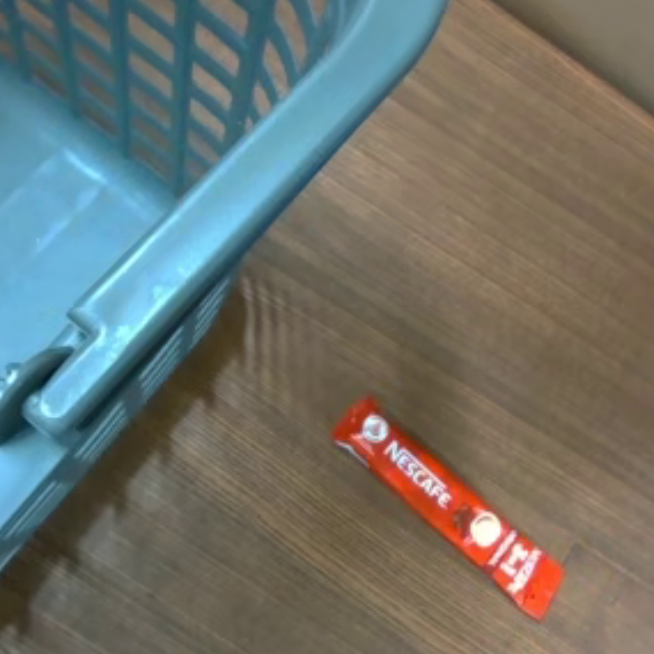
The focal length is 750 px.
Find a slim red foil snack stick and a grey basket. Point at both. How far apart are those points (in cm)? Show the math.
Slim red foil snack stick: at (526, 572), depth ≈ 42.0 cm
Grey basket: at (109, 92), depth ≈ 37.5 cm
Offset across the image ≈ 33.8 cm
Depth offset = 42.0 − 37.5 = 4.5 cm
Total distance = √(offset across the image² + depth offset²) = √(33.8² + 4.5²) = 34.1 cm
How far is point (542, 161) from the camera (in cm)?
49.9
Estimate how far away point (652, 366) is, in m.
0.472
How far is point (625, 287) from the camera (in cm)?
48.4
